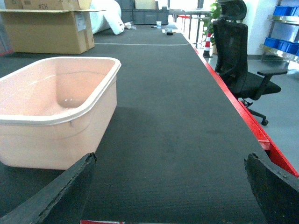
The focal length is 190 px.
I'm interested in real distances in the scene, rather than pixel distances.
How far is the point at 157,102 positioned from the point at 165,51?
0.768 meters

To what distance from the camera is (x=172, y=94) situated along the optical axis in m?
0.703

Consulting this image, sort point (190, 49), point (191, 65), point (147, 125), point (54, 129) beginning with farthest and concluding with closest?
point (190, 49)
point (191, 65)
point (147, 125)
point (54, 129)

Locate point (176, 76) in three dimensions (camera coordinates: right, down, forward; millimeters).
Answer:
(105, -183, 863)

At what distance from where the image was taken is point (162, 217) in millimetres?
309

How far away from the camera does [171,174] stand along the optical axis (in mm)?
375

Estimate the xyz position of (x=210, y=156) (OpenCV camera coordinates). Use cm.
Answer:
(12.6, 8.9, 41.5)

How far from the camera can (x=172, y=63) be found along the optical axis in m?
1.049

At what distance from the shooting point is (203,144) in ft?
1.485

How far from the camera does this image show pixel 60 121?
0.269 meters

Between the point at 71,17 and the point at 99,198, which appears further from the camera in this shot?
the point at 71,17

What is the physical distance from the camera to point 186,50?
1321 mm

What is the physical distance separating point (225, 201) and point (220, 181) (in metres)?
0.041

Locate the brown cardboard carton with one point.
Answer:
[47, 28]

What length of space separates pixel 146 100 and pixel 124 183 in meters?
0.352

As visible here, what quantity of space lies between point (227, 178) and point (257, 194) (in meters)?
0.306

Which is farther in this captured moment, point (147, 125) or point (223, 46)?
point (223, 46)

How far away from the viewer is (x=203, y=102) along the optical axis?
2.106ft
